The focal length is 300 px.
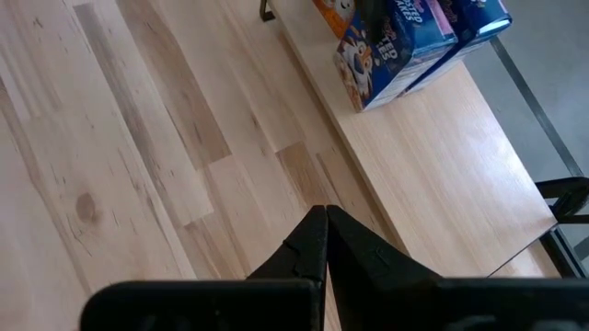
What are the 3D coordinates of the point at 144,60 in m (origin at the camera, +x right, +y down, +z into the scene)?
(-0.181, -0.124, 0.344)

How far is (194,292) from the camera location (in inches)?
1.36

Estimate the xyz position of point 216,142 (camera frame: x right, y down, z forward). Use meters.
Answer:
(-0.095, -0.029, 0.342)

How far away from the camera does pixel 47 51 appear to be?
0.32 metres

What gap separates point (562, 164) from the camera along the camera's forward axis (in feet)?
5.17

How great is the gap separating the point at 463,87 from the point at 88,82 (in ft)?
1.45

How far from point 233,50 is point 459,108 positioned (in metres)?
0.29

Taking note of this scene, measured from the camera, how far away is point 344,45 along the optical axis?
313mm

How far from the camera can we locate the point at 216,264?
0.31 m

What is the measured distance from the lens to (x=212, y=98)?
352mm

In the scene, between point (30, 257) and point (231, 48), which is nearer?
point (30, 257)

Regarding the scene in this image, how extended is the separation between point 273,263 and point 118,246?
29.9cm

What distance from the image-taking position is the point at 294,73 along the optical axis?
382mm

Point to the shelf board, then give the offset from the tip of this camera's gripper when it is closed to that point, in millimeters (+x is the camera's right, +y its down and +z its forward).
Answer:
(442,146), offset (157, -43, 241)

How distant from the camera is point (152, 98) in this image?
1.105ft

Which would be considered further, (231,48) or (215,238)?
(231,48)

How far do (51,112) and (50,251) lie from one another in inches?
5.62

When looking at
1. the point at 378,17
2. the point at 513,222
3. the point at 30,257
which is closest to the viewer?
the point at 378,17
